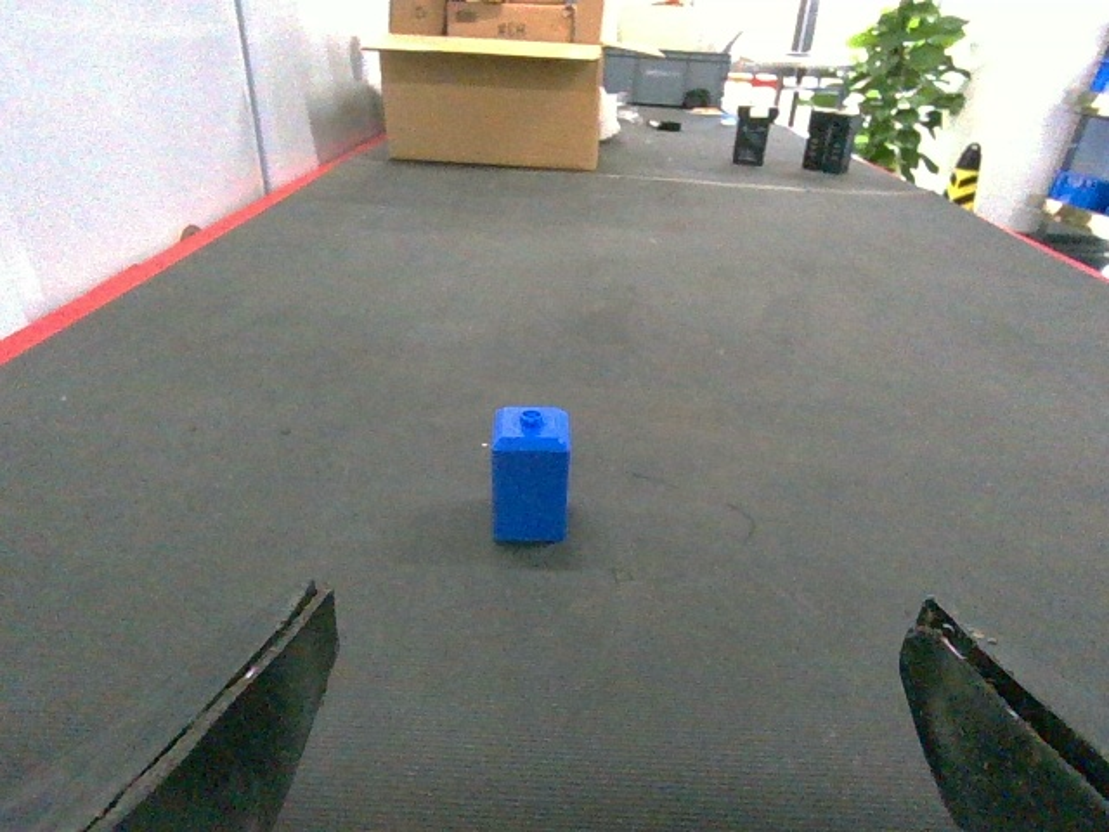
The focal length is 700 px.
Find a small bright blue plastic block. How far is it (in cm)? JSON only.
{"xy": [529, 434], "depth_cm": 40.2}
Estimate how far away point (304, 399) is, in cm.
57.4
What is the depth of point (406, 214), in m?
1.120
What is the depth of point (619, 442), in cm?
53.6
